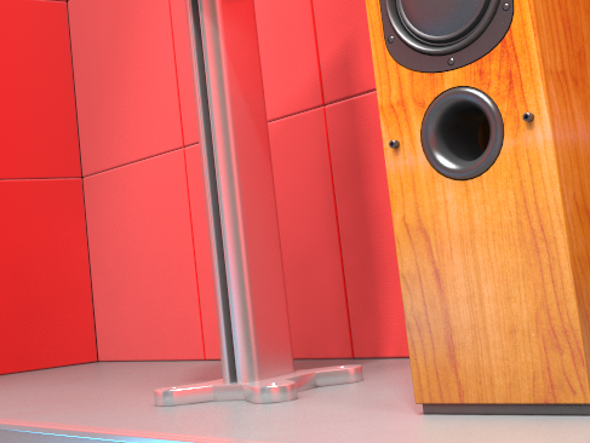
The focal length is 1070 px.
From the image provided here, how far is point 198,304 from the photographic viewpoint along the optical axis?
8.23 feet

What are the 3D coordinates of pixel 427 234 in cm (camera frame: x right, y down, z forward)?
(14, 1, 120)

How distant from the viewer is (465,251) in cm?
117

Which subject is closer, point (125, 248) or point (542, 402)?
point (542, 402)

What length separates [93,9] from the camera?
282cm

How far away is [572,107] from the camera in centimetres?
114

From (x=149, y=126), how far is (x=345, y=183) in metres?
0.72

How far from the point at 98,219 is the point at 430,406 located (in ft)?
5.84

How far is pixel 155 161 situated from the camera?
2620mm

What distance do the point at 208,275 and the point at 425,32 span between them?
4.49 ft

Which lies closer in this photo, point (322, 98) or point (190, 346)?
point (322, 98)

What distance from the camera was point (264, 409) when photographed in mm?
1399

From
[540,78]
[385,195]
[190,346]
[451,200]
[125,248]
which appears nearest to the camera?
[540,78]

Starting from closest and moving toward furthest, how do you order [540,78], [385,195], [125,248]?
[540,78]
[385,195]
[125,248]

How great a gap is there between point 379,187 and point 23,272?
1146mm

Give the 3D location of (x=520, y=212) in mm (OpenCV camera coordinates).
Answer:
(229, -10, 1124)

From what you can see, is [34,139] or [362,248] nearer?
[362,248]

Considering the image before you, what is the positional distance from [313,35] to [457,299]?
109cm

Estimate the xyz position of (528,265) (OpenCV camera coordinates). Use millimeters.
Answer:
(236, 44, 1121)

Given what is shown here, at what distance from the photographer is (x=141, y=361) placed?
2.72 metres

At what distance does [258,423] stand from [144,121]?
1501 millimetres

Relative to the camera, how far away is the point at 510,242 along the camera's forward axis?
113 centimetres

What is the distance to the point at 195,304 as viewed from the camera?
2515mm
